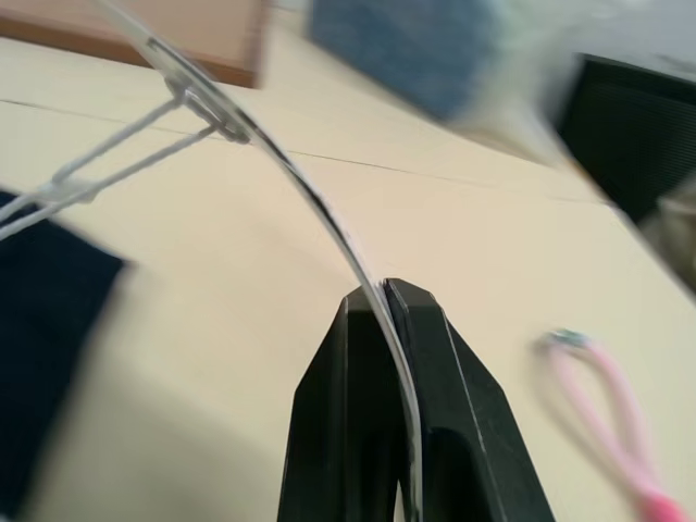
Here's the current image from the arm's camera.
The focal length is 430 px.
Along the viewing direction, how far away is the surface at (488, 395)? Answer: 0.06 meters.
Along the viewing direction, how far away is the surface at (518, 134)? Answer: 0.46 meters.
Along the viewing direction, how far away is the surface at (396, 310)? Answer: 0.07 meters.
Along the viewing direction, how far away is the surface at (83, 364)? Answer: 0.17 meters.
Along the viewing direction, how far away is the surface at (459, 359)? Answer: 0.07 meters.
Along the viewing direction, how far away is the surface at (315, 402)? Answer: 0.06 meters.
